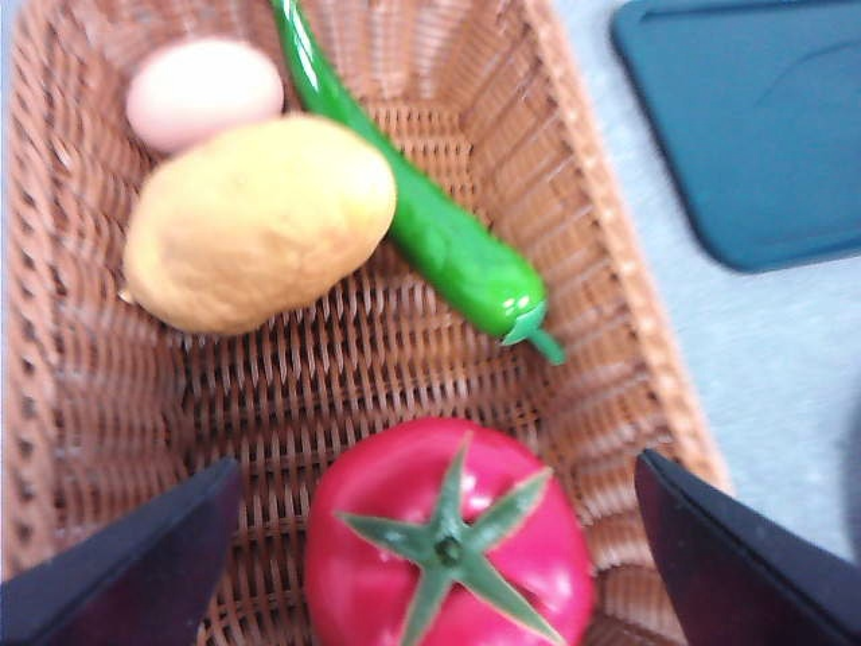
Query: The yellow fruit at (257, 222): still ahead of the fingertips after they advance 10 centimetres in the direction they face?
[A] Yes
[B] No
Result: B
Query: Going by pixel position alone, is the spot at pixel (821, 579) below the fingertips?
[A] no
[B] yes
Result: B
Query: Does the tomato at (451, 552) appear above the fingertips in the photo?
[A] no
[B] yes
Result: A
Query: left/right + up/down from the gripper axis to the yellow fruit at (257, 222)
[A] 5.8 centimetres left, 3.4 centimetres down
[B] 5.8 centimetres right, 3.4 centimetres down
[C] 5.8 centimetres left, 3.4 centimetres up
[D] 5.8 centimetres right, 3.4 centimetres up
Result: C
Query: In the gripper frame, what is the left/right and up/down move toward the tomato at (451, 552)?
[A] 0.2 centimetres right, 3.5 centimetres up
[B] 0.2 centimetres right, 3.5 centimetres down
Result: B
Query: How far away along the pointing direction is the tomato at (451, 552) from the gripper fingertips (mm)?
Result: 17 millimetres
